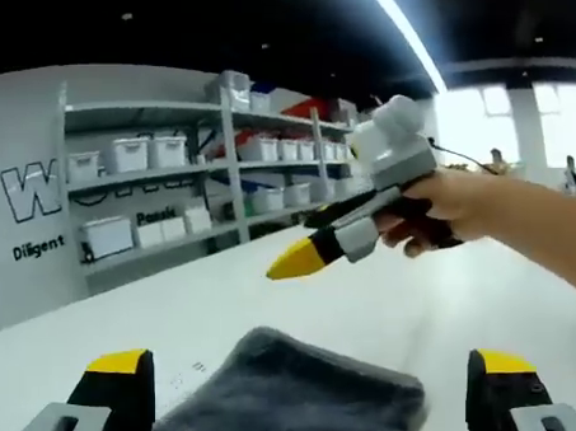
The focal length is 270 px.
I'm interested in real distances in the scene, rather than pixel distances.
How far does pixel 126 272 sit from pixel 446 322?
2.50m

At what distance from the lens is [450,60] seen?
3527 millimetres

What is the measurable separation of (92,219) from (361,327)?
242.8 centimetres

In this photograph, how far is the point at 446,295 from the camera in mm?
367

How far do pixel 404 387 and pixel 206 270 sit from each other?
70.3 cm

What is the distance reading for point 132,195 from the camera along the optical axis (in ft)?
7.43

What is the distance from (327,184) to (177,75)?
238.1 cm

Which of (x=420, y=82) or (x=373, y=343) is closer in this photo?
(x=373, y=343)

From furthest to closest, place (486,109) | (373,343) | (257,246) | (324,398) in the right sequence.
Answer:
(486,109), (257,246), (373,343), (324,398)

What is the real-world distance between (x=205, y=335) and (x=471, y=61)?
543.7 cm

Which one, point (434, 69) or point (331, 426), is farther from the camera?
point (434, 69)

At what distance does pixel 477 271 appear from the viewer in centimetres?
42.4

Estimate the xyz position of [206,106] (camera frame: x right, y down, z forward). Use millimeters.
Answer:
(-740, -989, 2223)

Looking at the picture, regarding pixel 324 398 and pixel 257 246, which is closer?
pixel 324 398

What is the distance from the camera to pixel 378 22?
2.55 meters

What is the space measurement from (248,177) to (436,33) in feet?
11.19

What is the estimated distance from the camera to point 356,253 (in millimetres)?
208

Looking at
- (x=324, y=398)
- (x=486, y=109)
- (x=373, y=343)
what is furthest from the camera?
(x=486, y=109)

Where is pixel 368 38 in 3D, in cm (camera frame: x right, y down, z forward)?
(101.1, -239.5, 294.2)

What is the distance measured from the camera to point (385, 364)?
24.7 cm

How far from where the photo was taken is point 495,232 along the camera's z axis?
0.18 meters

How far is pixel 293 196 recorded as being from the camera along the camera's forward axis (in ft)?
10.82

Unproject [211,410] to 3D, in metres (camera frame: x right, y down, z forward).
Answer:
(-0.065, 0.155, 0.171)
